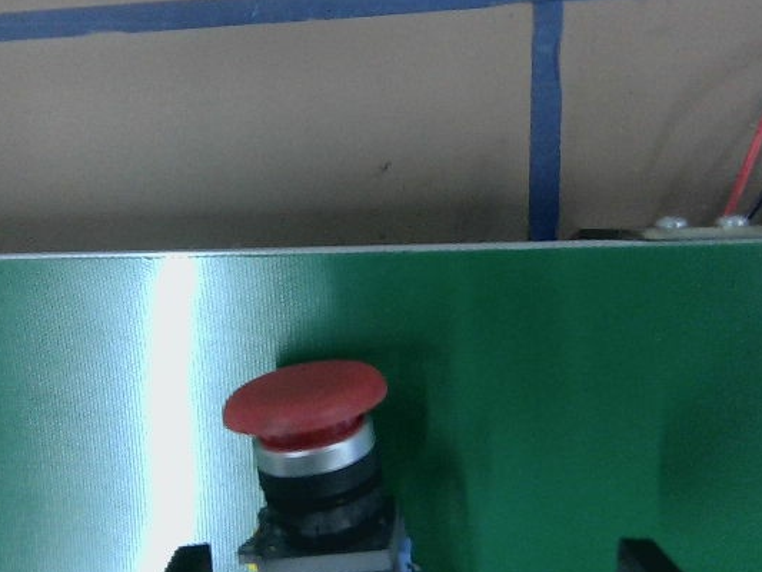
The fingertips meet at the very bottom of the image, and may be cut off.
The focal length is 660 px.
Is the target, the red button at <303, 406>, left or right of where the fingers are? Left.
